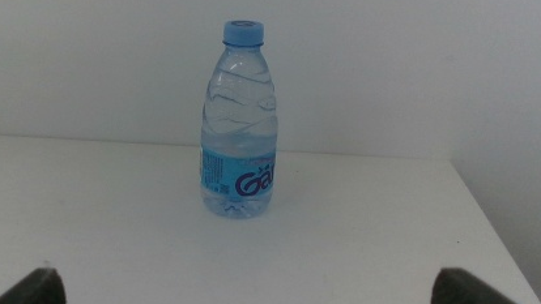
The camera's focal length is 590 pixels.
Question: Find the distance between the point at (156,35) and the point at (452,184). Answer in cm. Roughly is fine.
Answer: 34 cm

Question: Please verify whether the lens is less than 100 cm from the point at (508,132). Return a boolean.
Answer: true

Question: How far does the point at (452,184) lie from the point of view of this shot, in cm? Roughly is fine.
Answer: 62 cm

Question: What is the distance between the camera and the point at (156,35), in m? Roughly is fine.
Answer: 0.60 m

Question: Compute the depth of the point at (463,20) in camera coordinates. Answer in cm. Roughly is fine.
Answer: 60 cm

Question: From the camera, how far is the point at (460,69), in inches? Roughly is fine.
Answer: 25 in

